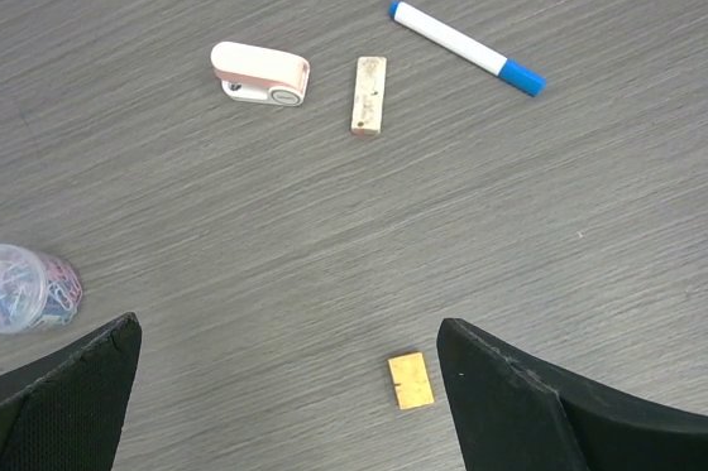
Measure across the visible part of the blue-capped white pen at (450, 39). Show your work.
Actual span ≈ 12.1 cm
Opposite edges: (390, 6), (541, 89)
Span in the image = √((541 - 390)² + (89 - 6)²) = 172 px
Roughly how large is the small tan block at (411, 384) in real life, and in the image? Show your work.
Actual span ≈ 3.2 cm
Opposite edges: (404, 355), (417, 405)
Span in the image = √((417 - 404)² + (405 - 355)²) = 52 px
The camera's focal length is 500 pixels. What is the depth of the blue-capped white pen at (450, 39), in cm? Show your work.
Depth = focal length · actual span / span in the image = 500 · 12.1 / 172 = 35.2 cm
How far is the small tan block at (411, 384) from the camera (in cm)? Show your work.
Depth = focal length · actual span / span in the image = 500 · 3.2 / 52 = 30.8 cm
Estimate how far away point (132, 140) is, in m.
0.38
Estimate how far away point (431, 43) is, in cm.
35.4
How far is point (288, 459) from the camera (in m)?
0.33
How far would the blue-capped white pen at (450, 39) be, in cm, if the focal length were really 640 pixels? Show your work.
Depth = focal length · actual span / span in the image = 640 · 12.1 / 172 = 45.0 cm
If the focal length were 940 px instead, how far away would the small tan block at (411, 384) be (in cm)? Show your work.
Depth = focal length · actual span / span in the image = 940 · 3.2 / 52 = 57.8 cm
